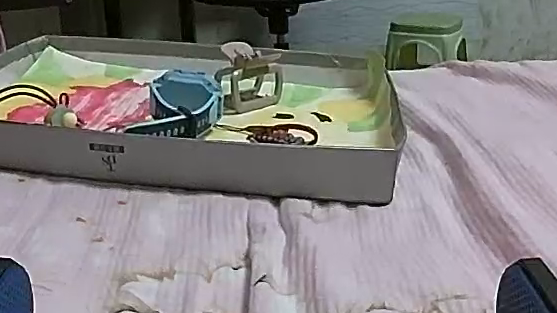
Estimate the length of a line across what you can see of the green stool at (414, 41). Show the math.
True span ≈ 27.2 cm
Edge pixels: (385, 45), (464, 36)
Apparent span = √((464 - 385)² + (45 - 36)²) = 80 px
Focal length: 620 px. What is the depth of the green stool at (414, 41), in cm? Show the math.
Distance from the camera = focal length × true span / apparent span = 620 × 27.2 / 80 = 210.8 cm
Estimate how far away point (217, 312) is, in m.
0.259
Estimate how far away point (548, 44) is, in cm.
222.1
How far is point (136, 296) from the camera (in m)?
0.267
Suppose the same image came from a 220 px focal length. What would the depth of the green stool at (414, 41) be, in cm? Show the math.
Distance from the camera = focal length × true span / apparent span = 220 × 27.2 / 80 = 74.8 cm
